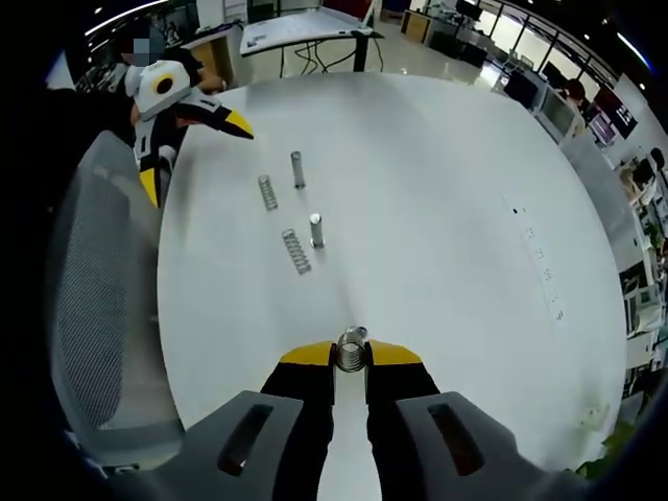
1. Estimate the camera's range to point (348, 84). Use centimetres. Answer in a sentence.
From where the picture was taken, point (348, 84) is about 42.7 cm away.
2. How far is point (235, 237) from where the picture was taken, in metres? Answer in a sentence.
The depth of point (235, 237) is 0.255 m.
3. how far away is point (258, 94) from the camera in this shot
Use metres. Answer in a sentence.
Point (258, 94) lies at roughly 0.396 m from the camera.
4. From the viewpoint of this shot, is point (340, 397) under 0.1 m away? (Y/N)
N.
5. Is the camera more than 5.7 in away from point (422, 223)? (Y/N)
Y.
